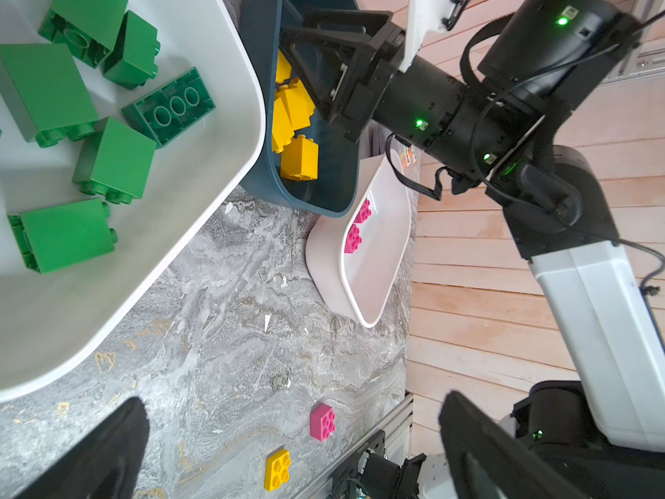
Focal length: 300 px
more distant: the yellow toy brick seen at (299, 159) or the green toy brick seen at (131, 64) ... yellow toy brick
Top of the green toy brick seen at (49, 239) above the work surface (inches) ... 1.4
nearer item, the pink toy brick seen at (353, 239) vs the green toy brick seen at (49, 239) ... green toy brick
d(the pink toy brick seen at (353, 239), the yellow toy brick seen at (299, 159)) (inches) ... 6.6
